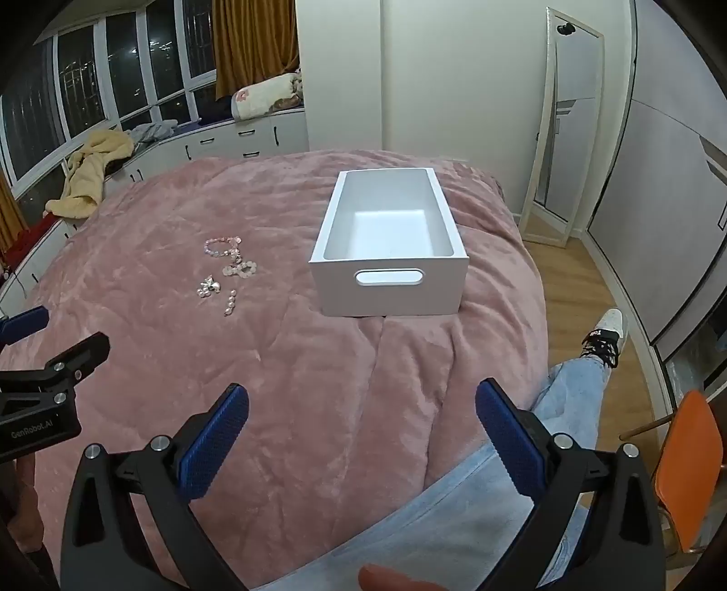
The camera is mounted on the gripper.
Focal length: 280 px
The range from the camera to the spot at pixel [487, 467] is 20.9 cm.
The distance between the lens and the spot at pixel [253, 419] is 30.1 cm.
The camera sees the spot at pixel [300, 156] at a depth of 81.6 cm.
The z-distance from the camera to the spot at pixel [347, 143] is 124.6 cm.
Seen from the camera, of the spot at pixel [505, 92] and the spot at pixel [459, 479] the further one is the spot at pixel [505, 92].
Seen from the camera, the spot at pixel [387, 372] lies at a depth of 31.4 cm.
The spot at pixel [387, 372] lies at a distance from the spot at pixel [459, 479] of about 14.7 cm.
